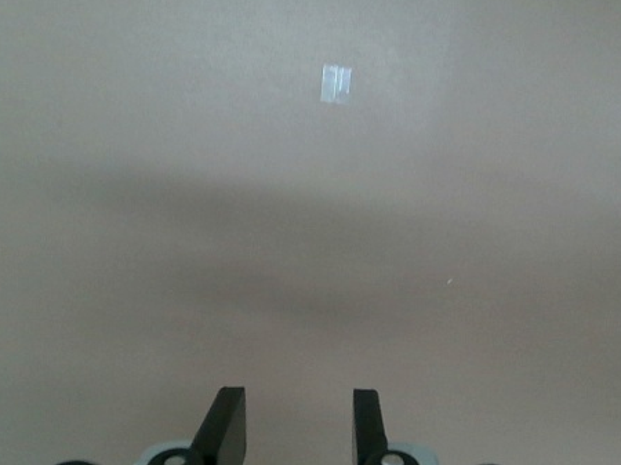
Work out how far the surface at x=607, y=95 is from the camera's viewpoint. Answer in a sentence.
From the viewpoint of this photo, the surface at x=607, y=95 is 0.465 m away.
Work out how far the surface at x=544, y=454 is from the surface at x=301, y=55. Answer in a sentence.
The Euclidean distance from the surface at x=544, y=454 to the surface at x=301, y=55 measures 0.464 m.
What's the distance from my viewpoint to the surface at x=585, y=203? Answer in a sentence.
The z-distance from the camera to the surface at x=585, y=203 is 0.489 m.
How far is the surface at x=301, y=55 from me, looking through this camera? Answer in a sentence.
The z-distance from the camera to the surface at x=301, y=55 is 0.448 m.
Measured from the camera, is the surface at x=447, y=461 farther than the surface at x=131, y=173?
Yes
